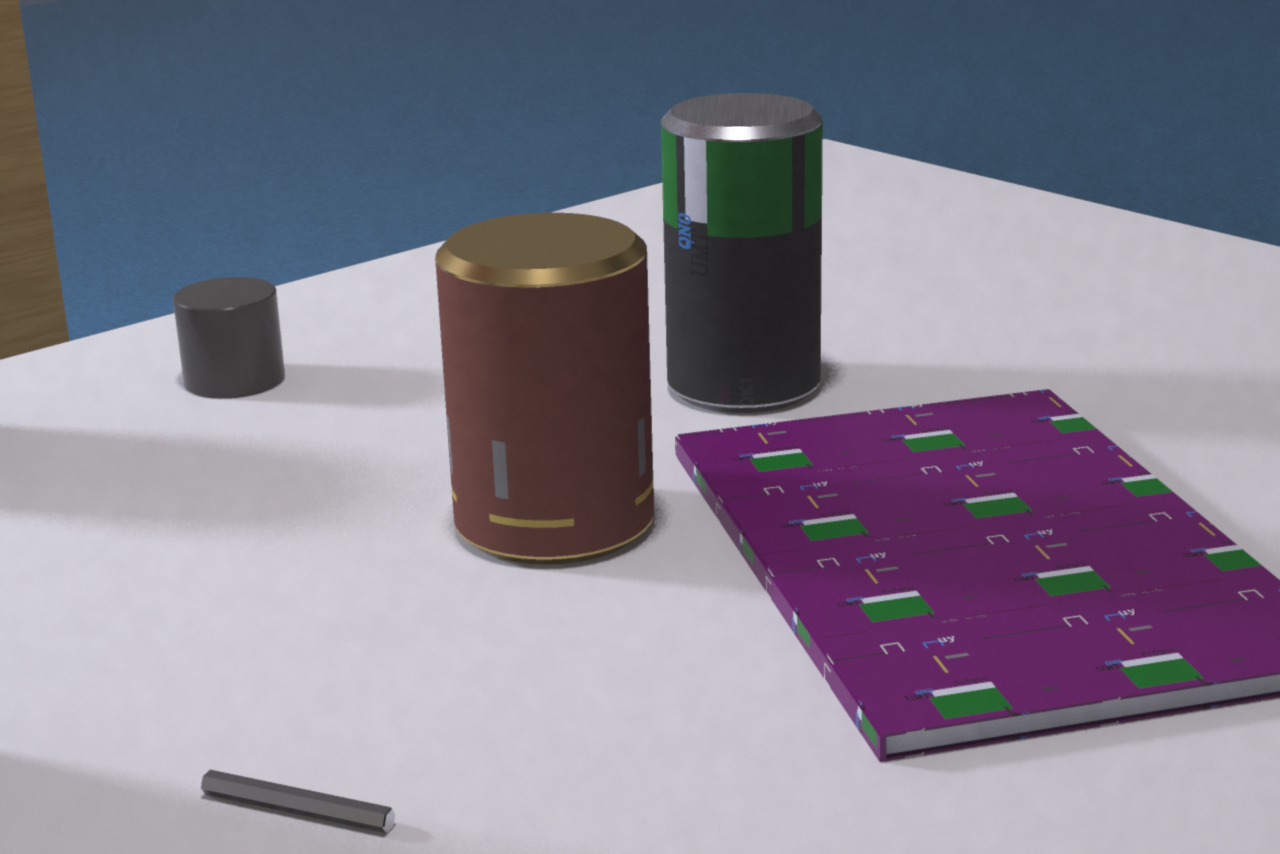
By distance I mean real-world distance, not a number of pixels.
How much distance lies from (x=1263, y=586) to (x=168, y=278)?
253.3 centimetres

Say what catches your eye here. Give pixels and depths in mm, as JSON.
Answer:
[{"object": "book", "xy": [988, 571], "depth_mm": 665}]

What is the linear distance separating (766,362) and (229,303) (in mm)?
232

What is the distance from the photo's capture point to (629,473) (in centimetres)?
69.6

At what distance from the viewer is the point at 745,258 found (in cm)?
79.4

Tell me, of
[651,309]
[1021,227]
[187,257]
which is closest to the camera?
[651,309]

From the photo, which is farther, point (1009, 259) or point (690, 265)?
point (1009, 259)

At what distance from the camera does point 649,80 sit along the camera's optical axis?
4.137 metres

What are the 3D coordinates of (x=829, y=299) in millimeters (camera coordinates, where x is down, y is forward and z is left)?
(-62, 954, -92)

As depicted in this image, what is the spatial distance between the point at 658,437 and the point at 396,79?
11.581 ft

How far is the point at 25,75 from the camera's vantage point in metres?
1.564

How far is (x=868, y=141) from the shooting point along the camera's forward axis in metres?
3.626

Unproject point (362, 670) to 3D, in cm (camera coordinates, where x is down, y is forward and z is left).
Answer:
(7.8, 63.3, 8.9)

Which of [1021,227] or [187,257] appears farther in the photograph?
[187,257]

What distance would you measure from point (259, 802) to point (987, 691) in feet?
0.712

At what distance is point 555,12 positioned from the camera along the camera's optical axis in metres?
4.853

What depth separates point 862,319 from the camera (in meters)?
0.927

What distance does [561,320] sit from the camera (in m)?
0.661
